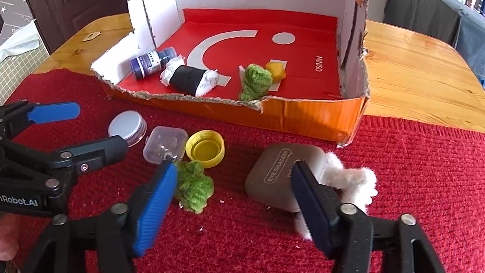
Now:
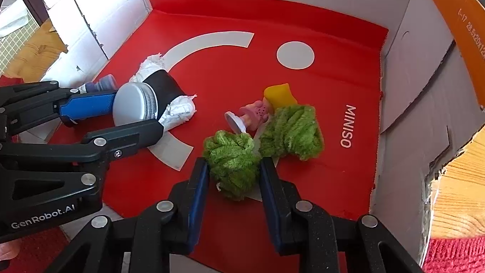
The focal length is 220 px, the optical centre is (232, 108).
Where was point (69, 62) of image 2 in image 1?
[134, 40]
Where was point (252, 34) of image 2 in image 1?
[256, 31]
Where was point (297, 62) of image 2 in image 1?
[285, 40]
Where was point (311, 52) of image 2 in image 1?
[293, 36]
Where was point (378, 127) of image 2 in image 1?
[337, 64]
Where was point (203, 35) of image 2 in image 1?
[224, 33]
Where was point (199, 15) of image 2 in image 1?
[220, 23]
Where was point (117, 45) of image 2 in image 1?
[161, 41]
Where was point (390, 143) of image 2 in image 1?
[345, 67]
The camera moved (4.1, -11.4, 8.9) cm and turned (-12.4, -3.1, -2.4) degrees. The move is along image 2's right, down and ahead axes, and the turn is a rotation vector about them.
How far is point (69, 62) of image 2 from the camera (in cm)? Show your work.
Same point in image 1: (134, 40)
Lens distortion: too large to triangulate
Depth ≈ 16.8 cm
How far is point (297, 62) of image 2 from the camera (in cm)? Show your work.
Same point in image 1: (285, 40)
Lens distortion: small
Corrected for the turn = (285, 40) rotated by (12.4, 3.1, 2.4) degrees = (308, -16)
Disparity in y = -16 - 62 = -78 px
Pixels from centre = -16 - 108 = -124 px
Depth = (focal length × move down - pixels from centre × move ahead) / disparity = (220 × (-11.4) - (-124) × 8.9) / (-78) = (-2508 - (-1103.6)) / (-78) = -1404.4 / (-78) = 18.0 cm
